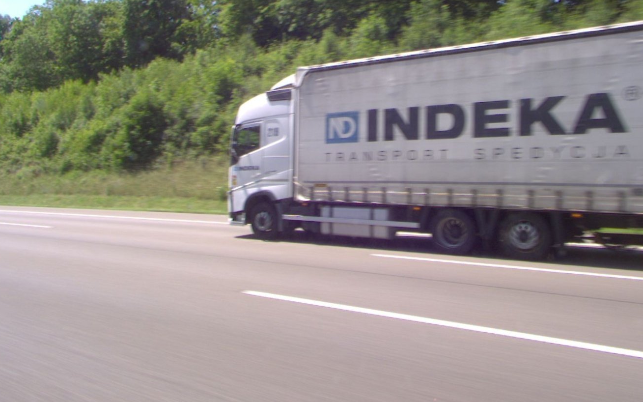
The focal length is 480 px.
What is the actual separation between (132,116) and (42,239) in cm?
2319

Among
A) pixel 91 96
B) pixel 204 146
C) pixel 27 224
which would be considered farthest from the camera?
pixel 91 96

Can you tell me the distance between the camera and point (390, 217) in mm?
10309

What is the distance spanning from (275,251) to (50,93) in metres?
61.1

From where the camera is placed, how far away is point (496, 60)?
888 cm

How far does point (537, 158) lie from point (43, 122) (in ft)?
157

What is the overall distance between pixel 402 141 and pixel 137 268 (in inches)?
220

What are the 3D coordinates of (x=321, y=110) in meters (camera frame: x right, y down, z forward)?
(0.01, -2.01, 11.12)

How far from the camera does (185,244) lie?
38.0 ft

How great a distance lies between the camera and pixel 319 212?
1140 centimetres

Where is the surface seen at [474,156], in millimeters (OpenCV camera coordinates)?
(2949, -819, 9135)

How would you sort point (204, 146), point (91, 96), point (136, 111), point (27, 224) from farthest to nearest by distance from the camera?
1. point (91, 96)
2. point (136, 111)
3. point (204, 146)
4. point (27, 224)

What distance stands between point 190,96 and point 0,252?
26.3 metres

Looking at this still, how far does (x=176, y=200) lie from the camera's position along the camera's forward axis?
27.7 m

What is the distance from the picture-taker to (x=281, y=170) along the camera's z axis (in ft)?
39.0

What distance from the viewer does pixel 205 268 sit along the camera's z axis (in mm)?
8451

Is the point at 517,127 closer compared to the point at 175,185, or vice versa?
the point at 517,127

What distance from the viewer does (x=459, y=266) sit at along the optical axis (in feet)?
27.2

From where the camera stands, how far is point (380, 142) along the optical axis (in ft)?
33.7

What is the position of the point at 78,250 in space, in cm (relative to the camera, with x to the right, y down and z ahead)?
(-522, 101, 1065)

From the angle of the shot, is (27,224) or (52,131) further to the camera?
(52,131)

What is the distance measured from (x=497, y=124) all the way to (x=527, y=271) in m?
2.68

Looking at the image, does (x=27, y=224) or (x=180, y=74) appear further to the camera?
(x=180, y=74)
